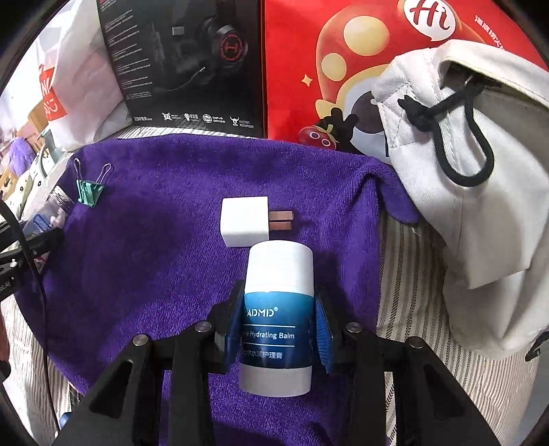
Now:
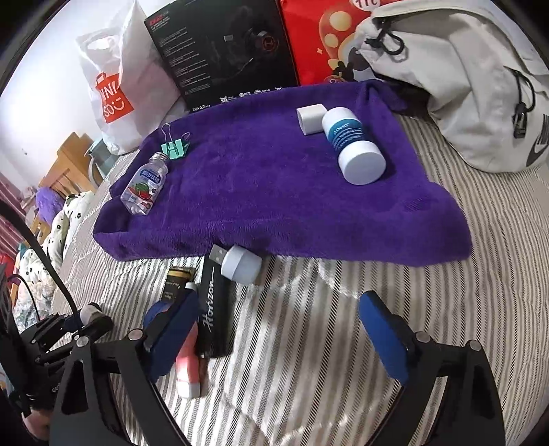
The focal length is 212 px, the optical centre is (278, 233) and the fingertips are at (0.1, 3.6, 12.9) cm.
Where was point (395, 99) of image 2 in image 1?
[403, 205]
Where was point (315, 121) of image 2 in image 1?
[242, 240]
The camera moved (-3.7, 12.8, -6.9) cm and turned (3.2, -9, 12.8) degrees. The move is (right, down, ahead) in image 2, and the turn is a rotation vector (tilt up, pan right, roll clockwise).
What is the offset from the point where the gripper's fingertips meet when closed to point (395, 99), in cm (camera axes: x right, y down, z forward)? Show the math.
In image 1: (403, 205)
Lens distortion: too large to triangulate
Depth ~ 18.9 cm
Right of the camera ~ 14.1 cm
Down from the camera ~ -16.2 cm
Offset = (right, down, depth) - fingertips = (14.1, -16.2, 18.9) - (0.1, 3.6, 12.9) = (14.0, -19.8, 6.0) cm
Between the fingers? no
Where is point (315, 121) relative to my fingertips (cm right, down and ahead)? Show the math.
In image 1: (242, 240)
Lens distortion: too large to triangulate
Depth ~ 19.6 cm
Right of the camera ~ 3.8 cm
Down from the camera ~ -11.6 cm
Offset = (right, down, depth) - fingertips = (3.8, -11.6, 19.6) - (0.1, 3.6, 12.9) = (3.7, -15.2, 6.7) cm
Between the fingers? no
